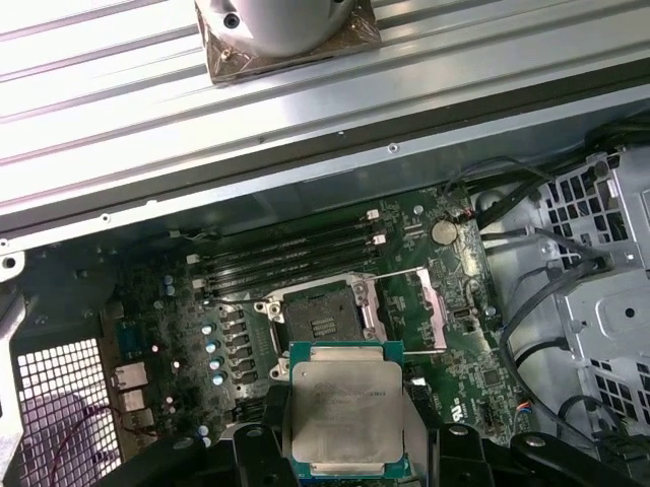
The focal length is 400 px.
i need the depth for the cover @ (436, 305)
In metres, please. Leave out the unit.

0.326

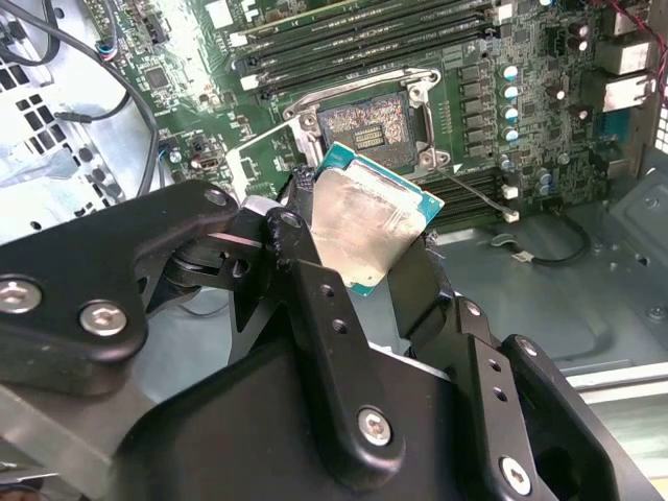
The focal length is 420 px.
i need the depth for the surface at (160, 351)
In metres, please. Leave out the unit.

0.302

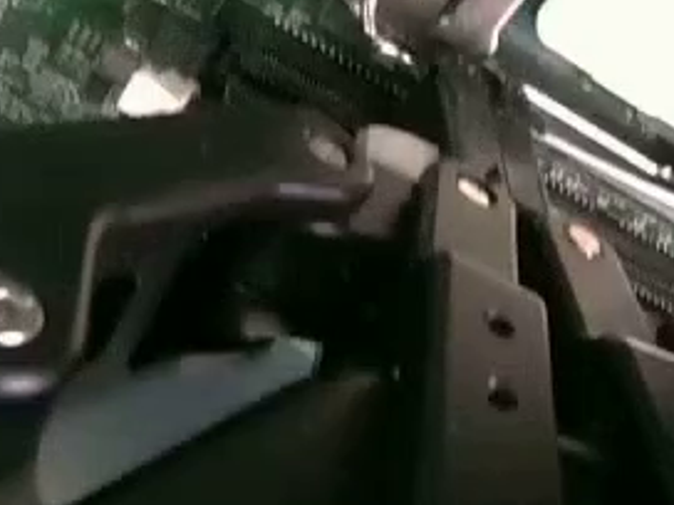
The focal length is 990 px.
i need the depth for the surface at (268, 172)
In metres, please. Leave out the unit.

0.103

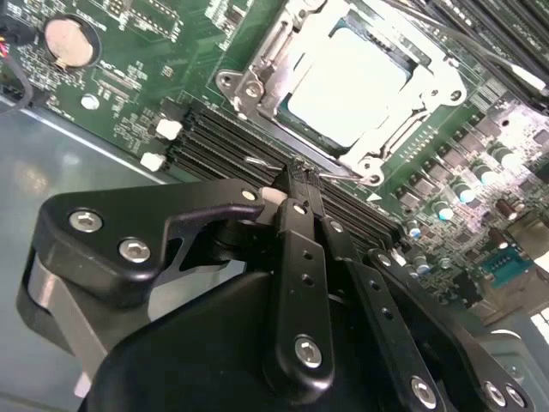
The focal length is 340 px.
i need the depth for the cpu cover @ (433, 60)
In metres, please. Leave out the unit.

0.151

